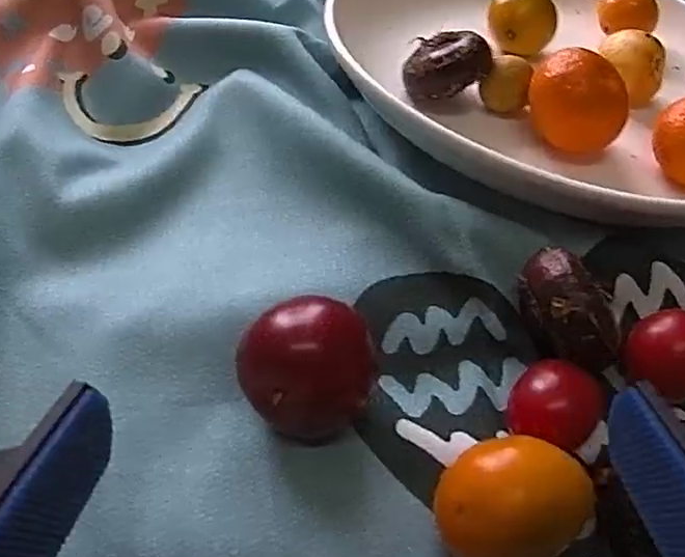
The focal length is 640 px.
the surface at x=662, y=240 vs the surface at x=170, y=303 farther:
The surface at x=662, y=240
the surface at x=53, y=179 distance to camera:
22 cm
sensor-to-surface at x=334, y=227 distance:
23 cm
more distant of the surface at x=535, y=147 / the surface at x=175, y=261:
The surface at x=535, y=147
the surface at x=337, y=233 depth value:
23 cm
